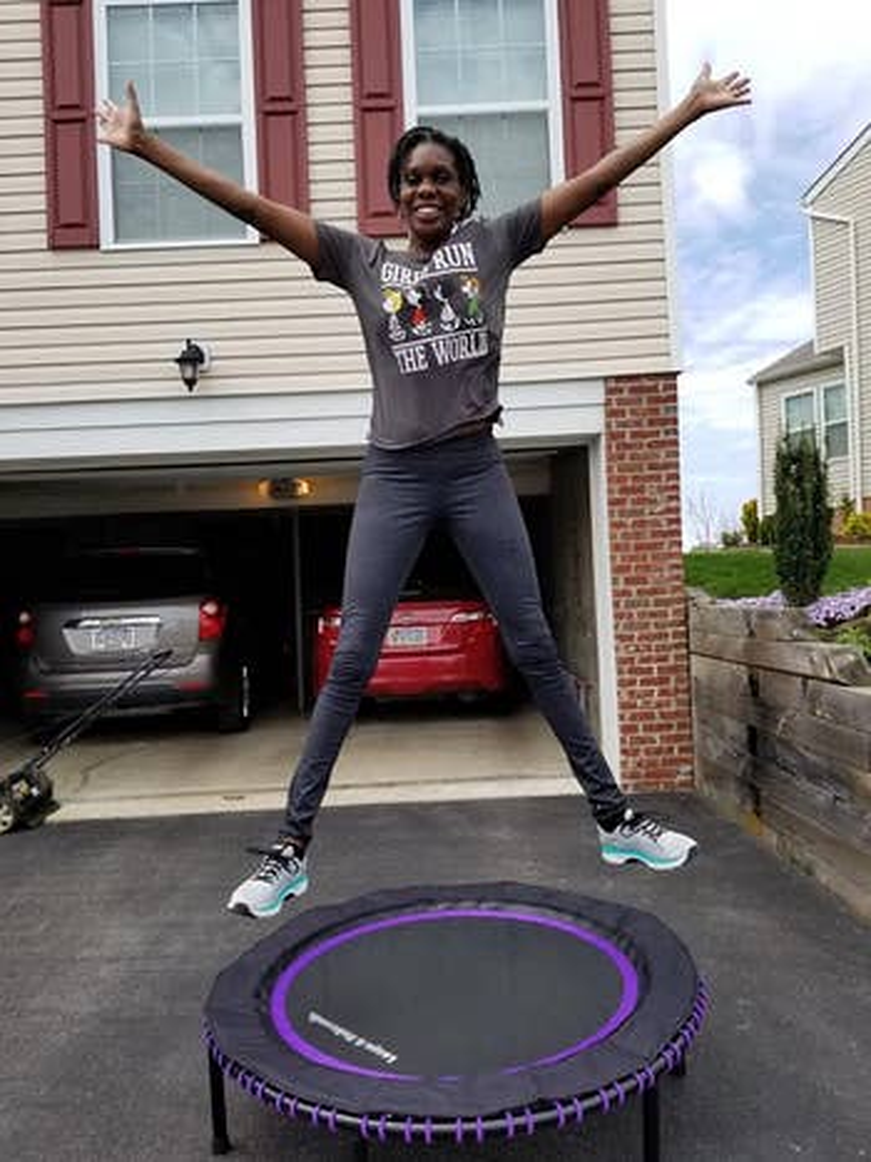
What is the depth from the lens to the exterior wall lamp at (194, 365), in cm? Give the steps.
Edge pixels: (204, 345), (182, 383)
Physical size parallel to the image plane: about 25.5 cm
Size in the image = sqrt((204 - 182)^2 + (383 - 345)^2) = 44 px
Focal length: about 1010 px
Distance from the camera = focal length * physical size / size in the image = 1010 * 25.5 / 44 = 585.3 cm
